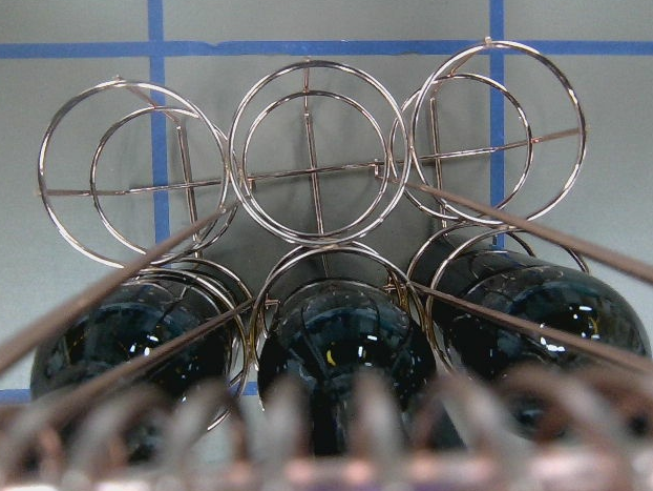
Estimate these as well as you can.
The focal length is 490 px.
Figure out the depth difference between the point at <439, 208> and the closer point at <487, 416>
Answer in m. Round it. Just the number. 0.14
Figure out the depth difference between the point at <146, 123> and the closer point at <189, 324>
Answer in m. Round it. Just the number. 0.14
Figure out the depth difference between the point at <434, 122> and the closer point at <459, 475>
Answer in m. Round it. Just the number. 0.22
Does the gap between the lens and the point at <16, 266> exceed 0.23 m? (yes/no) yes
